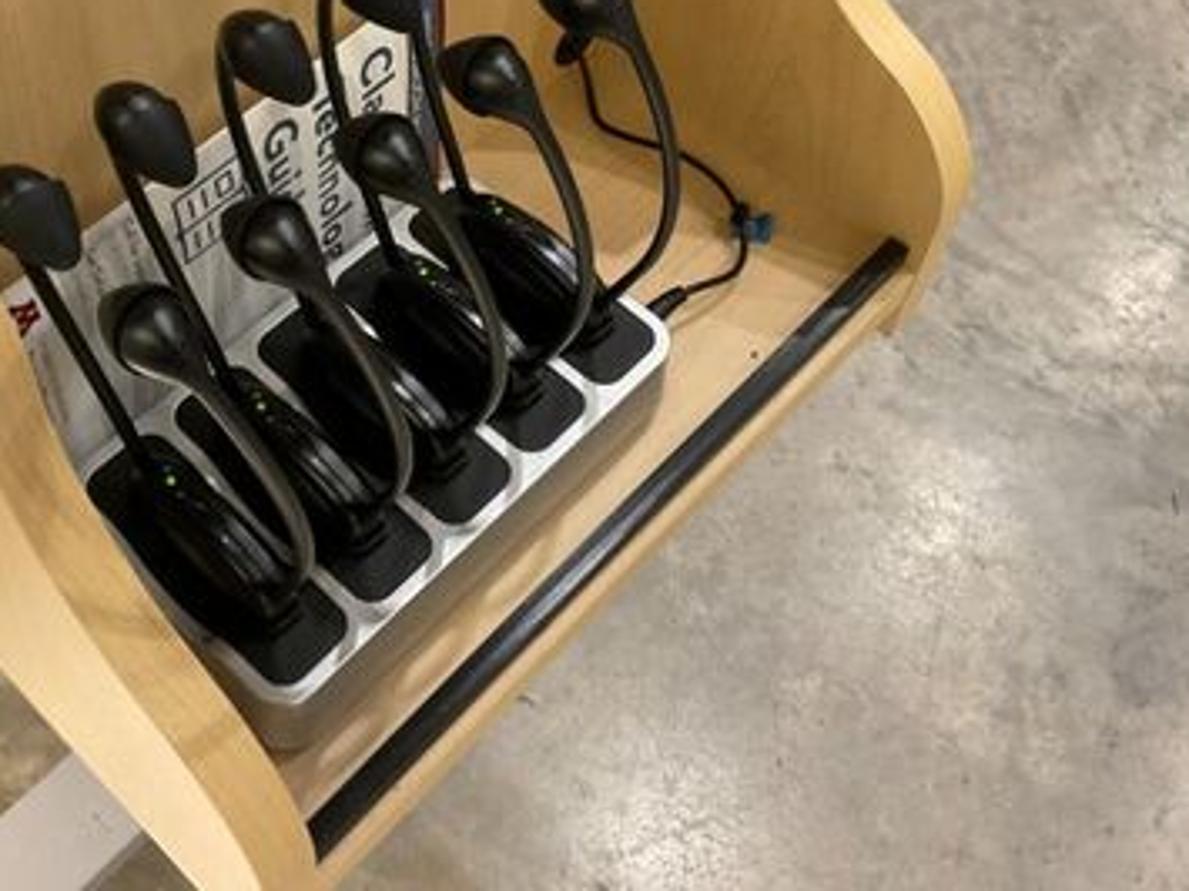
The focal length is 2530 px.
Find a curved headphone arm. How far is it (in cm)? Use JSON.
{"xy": [664, 169], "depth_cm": 93.9}
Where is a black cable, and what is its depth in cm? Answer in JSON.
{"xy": [738, 206], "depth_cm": 106.1}
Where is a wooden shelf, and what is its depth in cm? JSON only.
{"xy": [621, 477], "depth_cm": 97.2}
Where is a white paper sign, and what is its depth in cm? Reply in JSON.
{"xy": [202, 232], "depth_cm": 93.3}
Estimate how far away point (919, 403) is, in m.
1.369
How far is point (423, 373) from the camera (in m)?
0.942
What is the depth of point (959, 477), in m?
1.340
